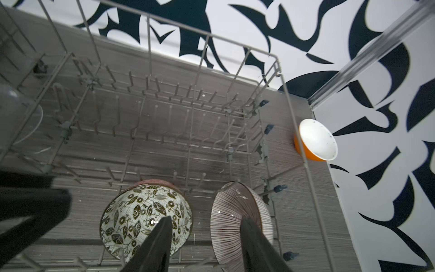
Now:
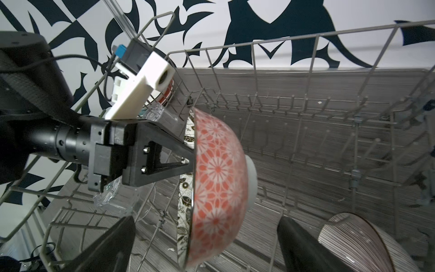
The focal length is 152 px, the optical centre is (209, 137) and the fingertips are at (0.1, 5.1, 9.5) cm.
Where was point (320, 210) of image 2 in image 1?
[212, 181]
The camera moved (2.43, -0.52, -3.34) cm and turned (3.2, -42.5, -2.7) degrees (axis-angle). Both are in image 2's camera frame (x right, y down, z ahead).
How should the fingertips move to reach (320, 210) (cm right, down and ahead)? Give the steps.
In image 1: (212, 181)
Lens distortion: small
With the camera's turn undone = (212, 181) rotated by (-3.2, 42.5, 2.7) degrees = (352, 213)
Parallax in x = 352 - 320 = 32 px
Pixels from centre = 352 - 209 = 143 px
Depth = (focal length * move right - pixels from centre * move ahead) / parallax = (152 * 2.43 - 143 * (-3.34)) / 32 = (369.36 - (-477.62)) / 32 = 846.98 / 32 = 26.5 cm
Right of the camera: about 19.5 cm
Down from the camera: about 11.8 cm
From the fingertips = (right, down, depth) - fingertips = (19.5, 11.8, 26.5) - (0.1, 5.1, 9.5) = (19.4, 6.7, 17.0) cm
Between the fingers? no
